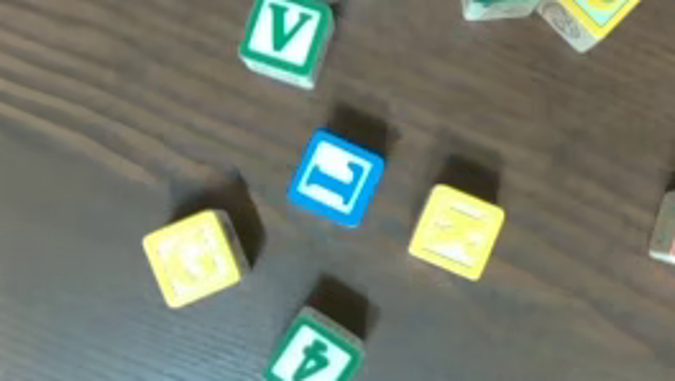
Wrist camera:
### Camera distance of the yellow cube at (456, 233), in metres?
0.329

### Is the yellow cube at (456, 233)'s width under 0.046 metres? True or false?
True.

